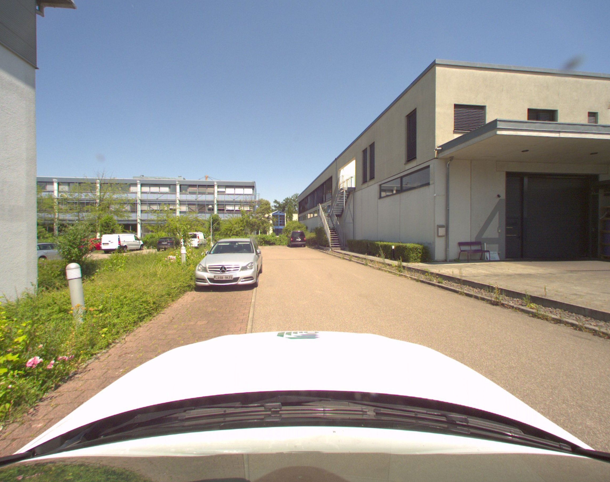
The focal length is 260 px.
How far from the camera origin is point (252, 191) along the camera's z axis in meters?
42.8

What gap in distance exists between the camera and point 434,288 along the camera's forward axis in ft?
24.8

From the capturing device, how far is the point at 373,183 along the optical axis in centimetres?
1854

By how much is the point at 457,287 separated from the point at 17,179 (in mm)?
12246

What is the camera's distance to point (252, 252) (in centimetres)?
841

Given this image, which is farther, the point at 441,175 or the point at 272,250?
the point at 272,250

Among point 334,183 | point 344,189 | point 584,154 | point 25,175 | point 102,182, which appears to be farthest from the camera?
point 102,182

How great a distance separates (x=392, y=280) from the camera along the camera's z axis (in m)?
8.73

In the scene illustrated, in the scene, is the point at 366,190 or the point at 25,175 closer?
the point at 25,175

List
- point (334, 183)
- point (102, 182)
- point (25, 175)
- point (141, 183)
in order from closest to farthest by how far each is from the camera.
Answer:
1. point (25, 175)
2. point (334, 183)
3. point (102, 182)
4. point (141, 183)

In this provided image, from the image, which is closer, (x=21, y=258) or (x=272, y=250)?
(x=21, y=258)

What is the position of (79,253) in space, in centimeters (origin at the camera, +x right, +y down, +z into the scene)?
(-1098, 61, 1208)

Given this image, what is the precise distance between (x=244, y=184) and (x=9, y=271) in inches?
1472

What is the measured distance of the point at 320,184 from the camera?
115 ft

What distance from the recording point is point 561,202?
44.5 feet

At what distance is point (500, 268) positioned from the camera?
32.8 ft

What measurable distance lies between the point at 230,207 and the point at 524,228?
1482 inches

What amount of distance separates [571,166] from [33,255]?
22.0 meters

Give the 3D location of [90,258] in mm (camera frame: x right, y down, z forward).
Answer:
(-10655, 870, 12353)

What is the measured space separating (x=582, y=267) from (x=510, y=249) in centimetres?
293

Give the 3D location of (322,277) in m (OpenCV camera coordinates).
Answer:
(0.59, 1.29, 9.21)

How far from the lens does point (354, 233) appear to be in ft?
72.8

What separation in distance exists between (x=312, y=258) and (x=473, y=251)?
8633 mm
